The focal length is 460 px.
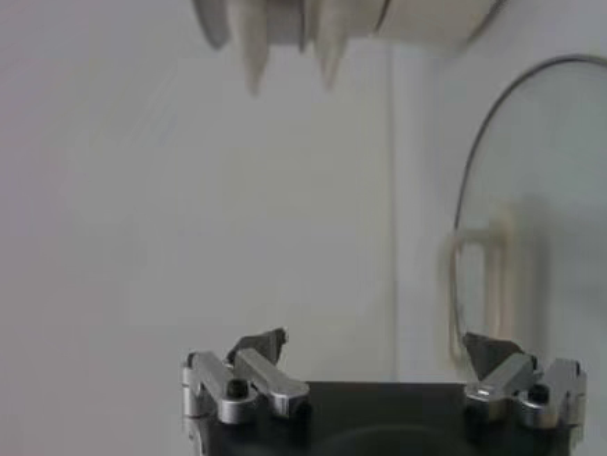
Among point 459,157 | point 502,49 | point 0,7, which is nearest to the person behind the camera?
point 502,49

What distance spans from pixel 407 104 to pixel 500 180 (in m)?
0.257

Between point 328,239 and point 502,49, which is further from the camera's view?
point 328,239

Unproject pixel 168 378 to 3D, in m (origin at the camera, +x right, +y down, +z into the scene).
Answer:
(-0.191, 0.216, 0.682)

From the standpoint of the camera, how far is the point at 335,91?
669 millimetres

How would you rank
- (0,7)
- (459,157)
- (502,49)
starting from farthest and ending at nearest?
(0,7) > (459,157) > (502,49)

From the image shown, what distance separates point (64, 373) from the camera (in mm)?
680

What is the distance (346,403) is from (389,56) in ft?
1.944

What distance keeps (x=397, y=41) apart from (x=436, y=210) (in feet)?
0.671

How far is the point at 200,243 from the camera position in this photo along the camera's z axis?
0.676 m

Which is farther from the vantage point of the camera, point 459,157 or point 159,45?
point 159,45

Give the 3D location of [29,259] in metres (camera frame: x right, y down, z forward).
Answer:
(-0.373, 0.043, 0.673)

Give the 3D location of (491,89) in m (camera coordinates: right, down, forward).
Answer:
(0.154, -0.114, 0.360)

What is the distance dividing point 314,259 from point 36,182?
1.297ft

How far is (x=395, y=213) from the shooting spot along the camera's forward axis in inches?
26.25

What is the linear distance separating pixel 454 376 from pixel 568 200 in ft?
0.876

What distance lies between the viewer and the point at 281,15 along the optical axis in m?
0.310

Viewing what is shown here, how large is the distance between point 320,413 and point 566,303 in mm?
209

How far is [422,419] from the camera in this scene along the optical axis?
5.79 inches

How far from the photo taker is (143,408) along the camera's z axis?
2.242 feet

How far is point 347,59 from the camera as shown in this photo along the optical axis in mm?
667

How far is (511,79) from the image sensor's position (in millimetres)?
328
